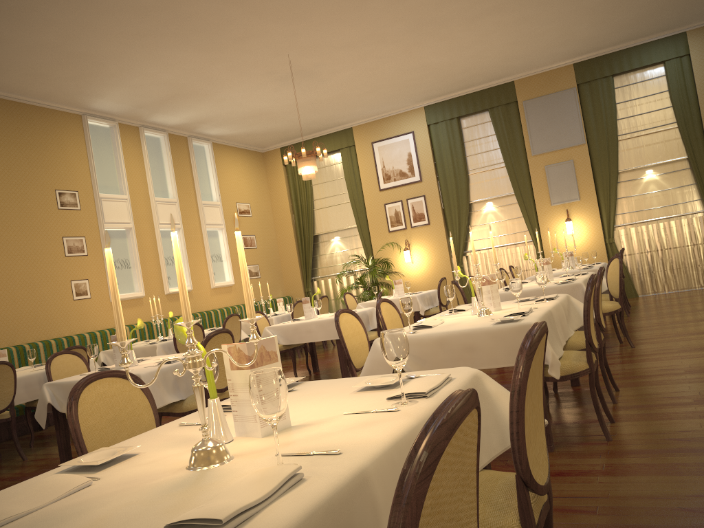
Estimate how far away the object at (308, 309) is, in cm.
763.7
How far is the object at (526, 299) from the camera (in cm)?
494.2
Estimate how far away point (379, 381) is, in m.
2.207
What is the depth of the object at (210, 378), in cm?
215.0
